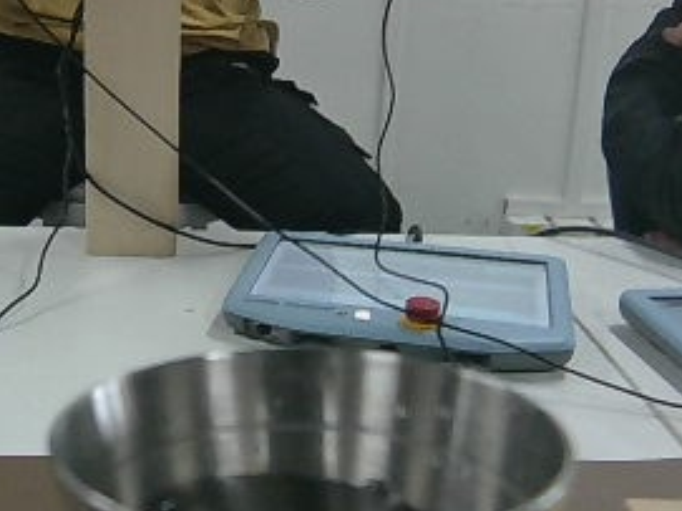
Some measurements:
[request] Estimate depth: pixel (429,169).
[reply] approx. 261 centimetres
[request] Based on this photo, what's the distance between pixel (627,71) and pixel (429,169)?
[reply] approx. 114 centimetres
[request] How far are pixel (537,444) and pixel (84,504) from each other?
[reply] approx. 10 centimetres
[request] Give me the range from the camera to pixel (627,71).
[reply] approx. 148 centimetres
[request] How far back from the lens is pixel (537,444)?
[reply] approx. 26 centimetres
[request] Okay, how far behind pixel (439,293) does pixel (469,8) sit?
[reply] approx. 145 centimetres
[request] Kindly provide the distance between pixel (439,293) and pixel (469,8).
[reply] approx. 157 centimetres
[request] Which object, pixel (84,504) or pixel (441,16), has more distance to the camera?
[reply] pixel (441,16)
